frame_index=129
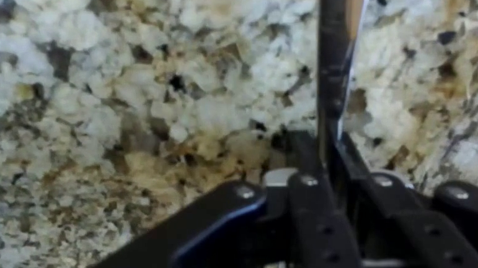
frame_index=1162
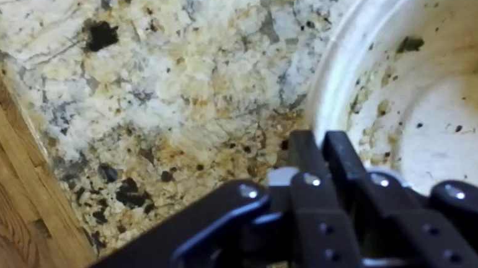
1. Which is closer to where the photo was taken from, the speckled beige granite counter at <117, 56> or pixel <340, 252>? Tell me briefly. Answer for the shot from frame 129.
Pixel <340, 252>.
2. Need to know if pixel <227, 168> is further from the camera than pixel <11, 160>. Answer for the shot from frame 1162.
no
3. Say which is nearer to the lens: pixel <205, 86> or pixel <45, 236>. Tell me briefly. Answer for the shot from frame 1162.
Pixel <205, 86> is nearer the lens.
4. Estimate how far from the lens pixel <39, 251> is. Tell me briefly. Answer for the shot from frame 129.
Estimated at 0.188 m.
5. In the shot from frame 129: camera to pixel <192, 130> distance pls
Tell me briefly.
I'd estimate 0.168 m.
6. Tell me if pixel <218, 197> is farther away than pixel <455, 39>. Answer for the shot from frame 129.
no
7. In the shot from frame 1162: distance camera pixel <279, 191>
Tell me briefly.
Pixel <279, 191> sits about 0.131 m away.
